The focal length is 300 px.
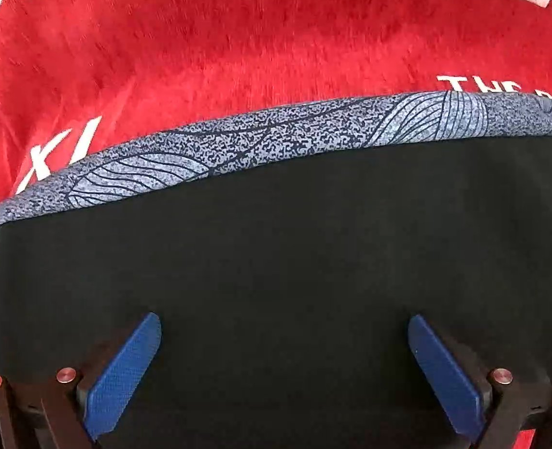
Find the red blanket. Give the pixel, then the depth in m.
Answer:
(231,16), 0.163 m

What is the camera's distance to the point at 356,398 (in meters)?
0.093

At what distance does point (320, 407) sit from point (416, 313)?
0.050m

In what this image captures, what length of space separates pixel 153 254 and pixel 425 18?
0.248 m

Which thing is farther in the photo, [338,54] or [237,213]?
[338,54]

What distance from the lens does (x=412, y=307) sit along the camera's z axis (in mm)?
102

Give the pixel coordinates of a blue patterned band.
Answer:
(260, 133)

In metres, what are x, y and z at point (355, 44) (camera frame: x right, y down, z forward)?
(0.057, -0.131, 0.185)

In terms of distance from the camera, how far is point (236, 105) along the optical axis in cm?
17.3

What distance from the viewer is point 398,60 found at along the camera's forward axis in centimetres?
18.1

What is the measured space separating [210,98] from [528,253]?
199mm

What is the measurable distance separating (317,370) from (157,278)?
0.073 metres

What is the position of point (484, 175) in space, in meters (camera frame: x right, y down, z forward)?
(0.101, -0.024, 0.119)

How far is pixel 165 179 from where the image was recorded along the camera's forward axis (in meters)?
0.134

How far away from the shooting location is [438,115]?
0.127 metres

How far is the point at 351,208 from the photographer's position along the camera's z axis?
0.120 metres

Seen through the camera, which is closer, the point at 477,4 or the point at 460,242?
the point at 460,242

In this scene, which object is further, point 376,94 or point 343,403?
point 376,94

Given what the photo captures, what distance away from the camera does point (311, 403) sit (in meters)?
0.094
